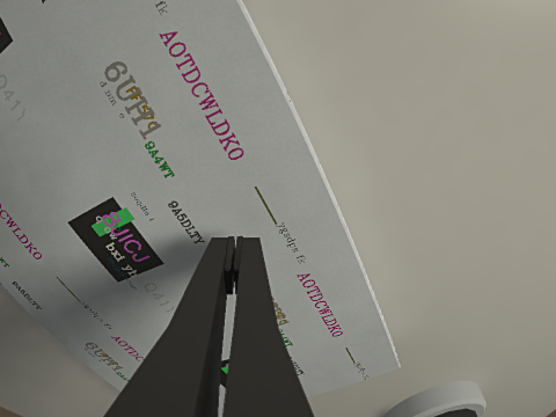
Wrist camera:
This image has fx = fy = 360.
depth of the spot at pixel (459, 261): 16.5cm
the box located at (140, 180) z distance from camera: 11.2cm
camera depth of the spot at pixel (370, 366): 17.3cm
